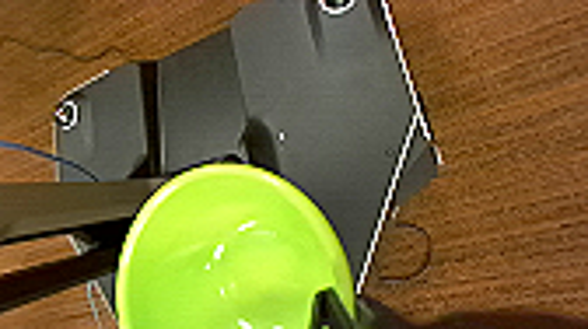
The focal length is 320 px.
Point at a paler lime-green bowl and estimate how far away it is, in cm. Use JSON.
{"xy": [232, 253], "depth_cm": 17.3}
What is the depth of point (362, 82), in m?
0.415
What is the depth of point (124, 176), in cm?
54.2
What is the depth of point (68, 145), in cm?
60.4
